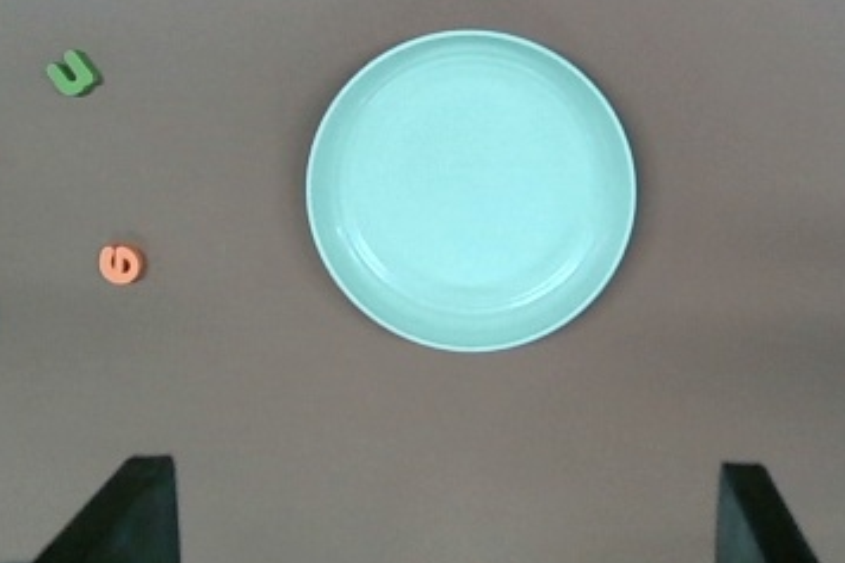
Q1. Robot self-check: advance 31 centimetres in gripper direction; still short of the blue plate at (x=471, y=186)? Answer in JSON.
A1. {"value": true}

